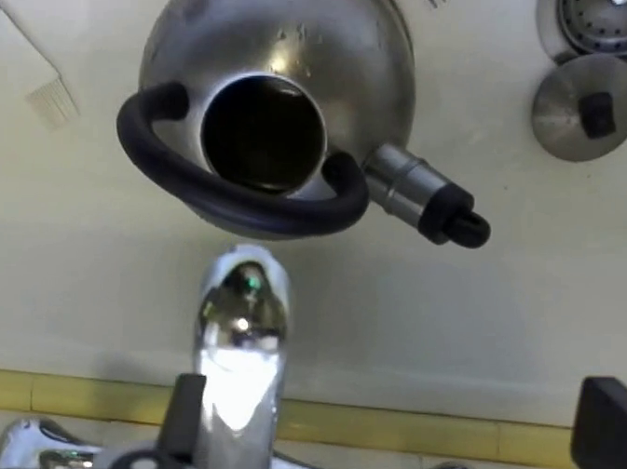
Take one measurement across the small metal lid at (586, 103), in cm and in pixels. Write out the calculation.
True span: about 7.2 cm
Opposite edges: (586, 55), (586, 161)
Apparent span = 161 - 55 = 106 px
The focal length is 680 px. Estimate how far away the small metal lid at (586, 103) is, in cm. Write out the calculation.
Depth = focal length * true span / apparent span = 680 * 7.2 / 106 = 46.2 cm
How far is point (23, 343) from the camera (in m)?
0.49
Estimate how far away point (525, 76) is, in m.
0.49
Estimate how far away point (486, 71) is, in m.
0.49
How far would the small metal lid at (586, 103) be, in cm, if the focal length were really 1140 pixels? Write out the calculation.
Depth = focal length * true span / apparent span = 1140 * 7.2 / 106 = 77.4 cm
